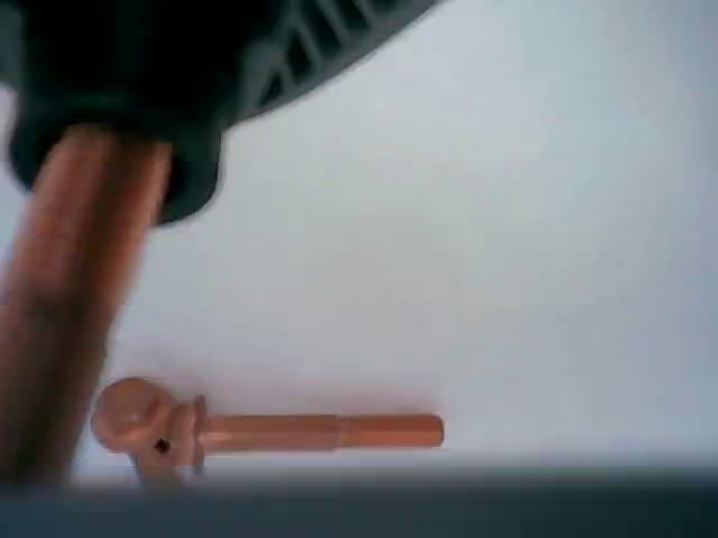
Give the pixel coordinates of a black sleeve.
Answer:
(125, 124)

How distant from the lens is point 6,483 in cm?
6.0
